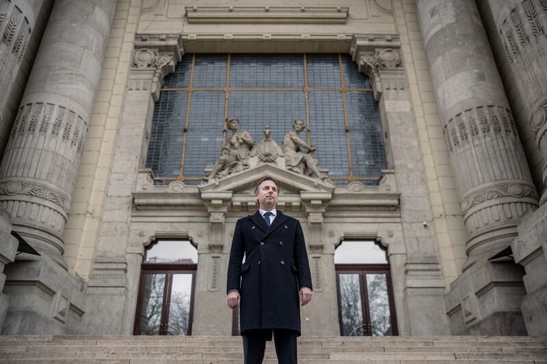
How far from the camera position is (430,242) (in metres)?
14.6

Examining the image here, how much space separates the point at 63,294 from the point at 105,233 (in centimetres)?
295

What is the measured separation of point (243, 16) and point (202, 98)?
374 cm

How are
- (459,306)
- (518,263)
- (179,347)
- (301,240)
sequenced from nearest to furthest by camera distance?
(301,240) < (179,347) < (518,263) < (459,306)

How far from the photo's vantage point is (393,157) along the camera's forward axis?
16250 mm

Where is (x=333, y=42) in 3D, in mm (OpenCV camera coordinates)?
(2320, -5408, 19266)

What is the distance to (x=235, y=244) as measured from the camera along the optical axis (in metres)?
5.13

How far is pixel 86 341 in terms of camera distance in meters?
8.45

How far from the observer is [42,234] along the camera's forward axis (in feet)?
40.9

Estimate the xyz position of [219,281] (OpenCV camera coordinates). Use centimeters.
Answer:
(-153, 280, 1401)

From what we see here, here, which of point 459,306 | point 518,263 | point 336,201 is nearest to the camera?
point 518,263

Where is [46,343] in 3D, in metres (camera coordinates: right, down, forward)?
(-3.79, 2.69, 8.29)

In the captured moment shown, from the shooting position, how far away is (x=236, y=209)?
15.0 metres

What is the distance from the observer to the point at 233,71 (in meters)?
19.4

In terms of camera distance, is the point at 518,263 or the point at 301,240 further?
the point at 518,263

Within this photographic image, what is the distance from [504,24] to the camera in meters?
12.3

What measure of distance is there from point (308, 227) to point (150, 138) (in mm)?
6698

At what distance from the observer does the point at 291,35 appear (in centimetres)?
1917

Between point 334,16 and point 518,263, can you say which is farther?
point 334,16

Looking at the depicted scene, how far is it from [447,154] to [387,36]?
572 cm

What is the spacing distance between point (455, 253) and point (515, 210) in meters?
2.24

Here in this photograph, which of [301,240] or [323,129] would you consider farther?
[323,129]

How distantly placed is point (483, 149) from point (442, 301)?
4.34 meters
